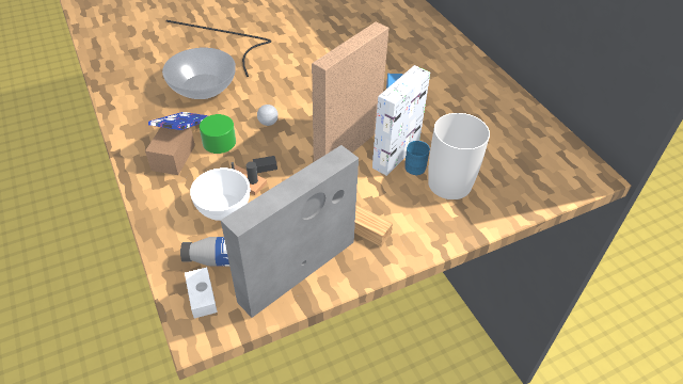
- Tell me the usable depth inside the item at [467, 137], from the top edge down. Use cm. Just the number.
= 12
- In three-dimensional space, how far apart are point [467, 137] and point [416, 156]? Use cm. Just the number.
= 9
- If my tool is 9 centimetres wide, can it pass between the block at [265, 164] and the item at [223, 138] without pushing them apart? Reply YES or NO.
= NO
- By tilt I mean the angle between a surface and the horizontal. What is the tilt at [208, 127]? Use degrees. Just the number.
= 1
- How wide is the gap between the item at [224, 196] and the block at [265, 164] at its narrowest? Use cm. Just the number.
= 5
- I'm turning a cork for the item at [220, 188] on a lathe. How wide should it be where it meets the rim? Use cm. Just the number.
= 9
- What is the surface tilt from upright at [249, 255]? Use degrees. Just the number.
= 0
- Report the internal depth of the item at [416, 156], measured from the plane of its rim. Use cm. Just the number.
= 4
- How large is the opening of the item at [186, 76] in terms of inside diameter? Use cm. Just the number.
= 14
